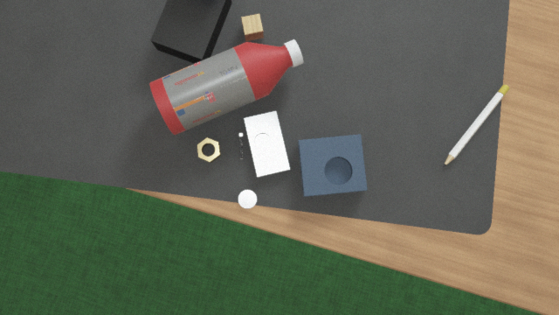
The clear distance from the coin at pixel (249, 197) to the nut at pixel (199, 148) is 0.052m.
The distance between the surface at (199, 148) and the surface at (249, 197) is 0.085m.
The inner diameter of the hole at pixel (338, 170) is 0.034m.
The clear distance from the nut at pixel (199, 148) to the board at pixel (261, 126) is 0.036m.
